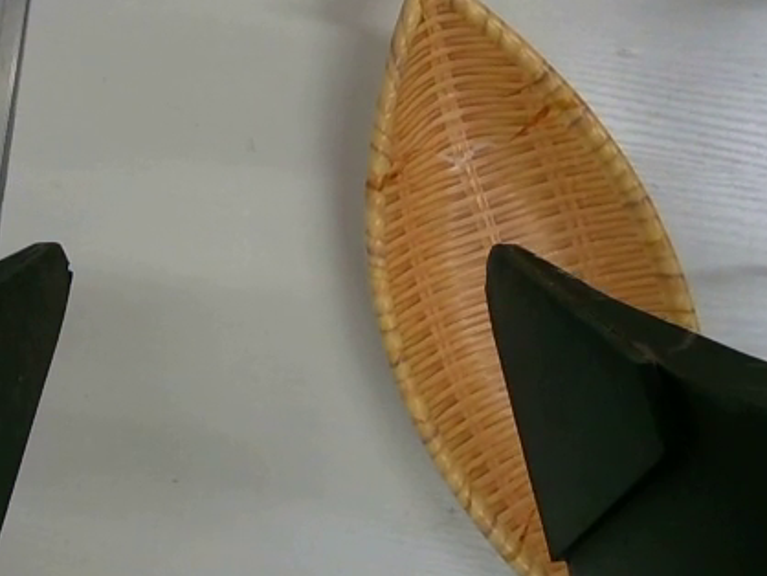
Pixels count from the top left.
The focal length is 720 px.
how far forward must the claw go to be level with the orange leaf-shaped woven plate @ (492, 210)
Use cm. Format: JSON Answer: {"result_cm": 8.5}
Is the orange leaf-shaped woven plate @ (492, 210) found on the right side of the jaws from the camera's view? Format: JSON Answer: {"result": true}
